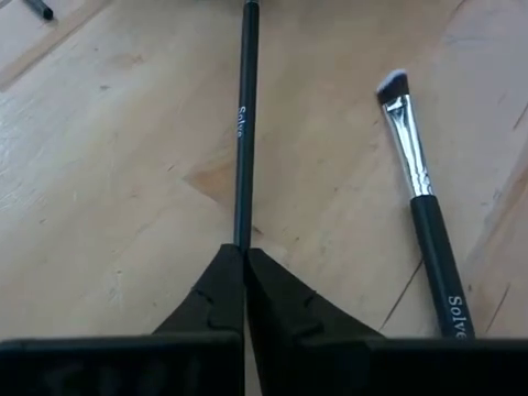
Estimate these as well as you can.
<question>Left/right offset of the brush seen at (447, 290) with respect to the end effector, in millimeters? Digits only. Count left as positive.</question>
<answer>-59</answer>
